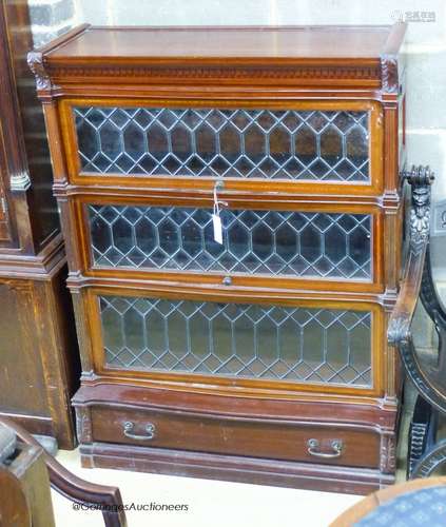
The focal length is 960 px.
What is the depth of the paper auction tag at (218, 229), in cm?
281.4
